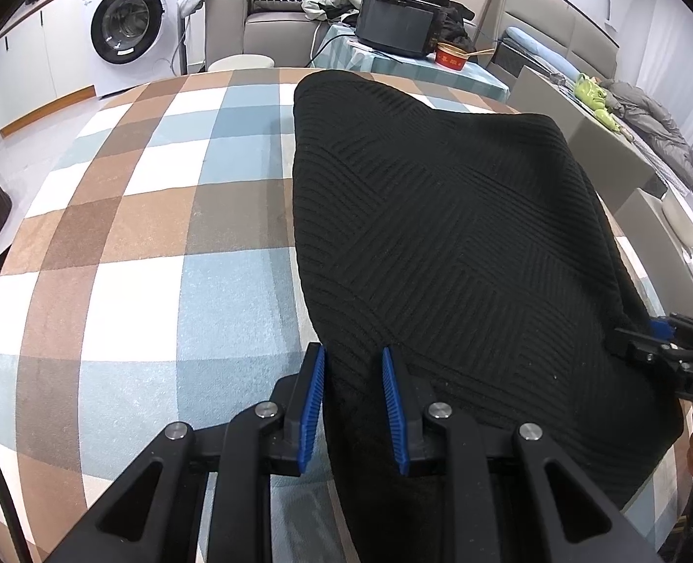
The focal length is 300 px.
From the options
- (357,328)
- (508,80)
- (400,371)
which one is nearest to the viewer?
(400,371)

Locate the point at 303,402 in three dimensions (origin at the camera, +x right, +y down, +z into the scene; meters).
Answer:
(-0.013, 0.036, 0.083)

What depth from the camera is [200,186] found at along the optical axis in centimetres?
20.9

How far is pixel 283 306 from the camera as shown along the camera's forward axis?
0.169 m

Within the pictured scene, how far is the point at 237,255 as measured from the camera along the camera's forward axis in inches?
7.15

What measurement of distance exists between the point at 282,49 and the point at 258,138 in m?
1.466

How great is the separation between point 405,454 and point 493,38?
10.329 feet

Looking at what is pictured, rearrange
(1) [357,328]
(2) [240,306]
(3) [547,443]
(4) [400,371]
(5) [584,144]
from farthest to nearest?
(5) [584,144], (2) [240,306], (1) [357,328], (4) [400,371], (3) [547,443]

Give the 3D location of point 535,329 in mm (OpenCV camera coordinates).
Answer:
(118, 30, 160)

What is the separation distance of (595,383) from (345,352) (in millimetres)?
180

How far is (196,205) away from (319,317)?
0.137m

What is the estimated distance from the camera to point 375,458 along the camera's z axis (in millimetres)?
105

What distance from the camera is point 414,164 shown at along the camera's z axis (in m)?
0.206

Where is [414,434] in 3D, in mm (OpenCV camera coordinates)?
(18, 40, 70)

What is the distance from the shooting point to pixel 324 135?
0.191 m

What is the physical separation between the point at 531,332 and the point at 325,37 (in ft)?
5.091

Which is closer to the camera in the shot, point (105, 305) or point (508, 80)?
point (105, 305)

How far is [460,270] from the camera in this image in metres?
0.166

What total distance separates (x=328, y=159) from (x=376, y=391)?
140 mm

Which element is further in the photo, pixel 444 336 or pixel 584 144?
pixel 584 144

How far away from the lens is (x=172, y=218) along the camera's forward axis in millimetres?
189

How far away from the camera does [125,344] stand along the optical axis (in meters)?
0.136

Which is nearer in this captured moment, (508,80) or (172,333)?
(172,333)
